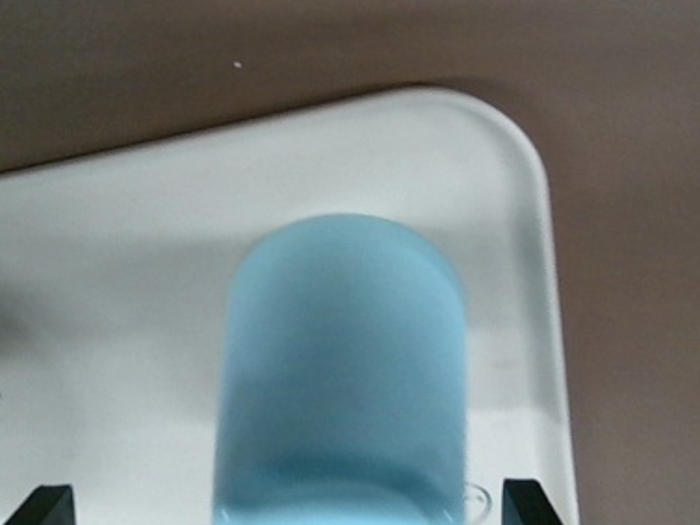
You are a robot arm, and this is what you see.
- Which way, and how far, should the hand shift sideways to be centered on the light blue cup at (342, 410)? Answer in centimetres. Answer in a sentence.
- Measured sideways from the fingers, the position of the light blue cup at (342, 410) is 1.1 cm right.
